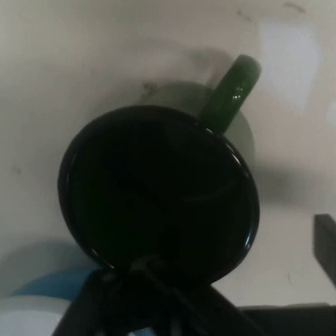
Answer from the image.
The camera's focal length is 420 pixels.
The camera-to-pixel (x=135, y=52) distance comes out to 0.215 m.
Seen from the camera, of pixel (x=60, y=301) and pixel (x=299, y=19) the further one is pixel (x=60, y=301).
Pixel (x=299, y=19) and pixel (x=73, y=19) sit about 0.110 m from each other.
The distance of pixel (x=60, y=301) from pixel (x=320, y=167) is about 0.154 m.
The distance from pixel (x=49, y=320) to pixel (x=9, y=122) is 0.112 m.
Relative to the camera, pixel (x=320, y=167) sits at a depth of 0.219 m.
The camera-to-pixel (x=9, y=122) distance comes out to 0.245 m.
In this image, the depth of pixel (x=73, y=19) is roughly 0.215 m.
